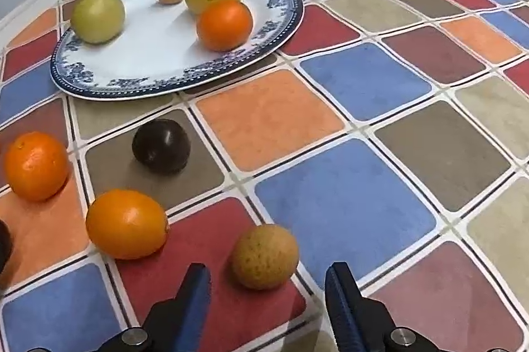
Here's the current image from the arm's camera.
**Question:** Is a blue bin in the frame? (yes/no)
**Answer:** no

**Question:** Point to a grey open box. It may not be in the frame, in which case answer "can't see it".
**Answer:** can't see it

